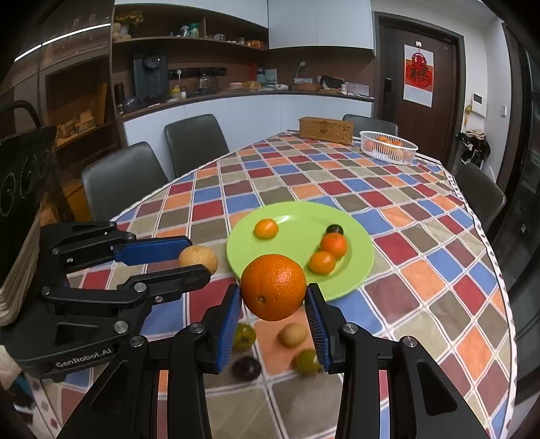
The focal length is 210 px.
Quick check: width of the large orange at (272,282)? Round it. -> 4 cm
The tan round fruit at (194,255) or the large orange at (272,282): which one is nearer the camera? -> the large orange
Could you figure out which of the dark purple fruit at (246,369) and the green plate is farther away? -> the green plate
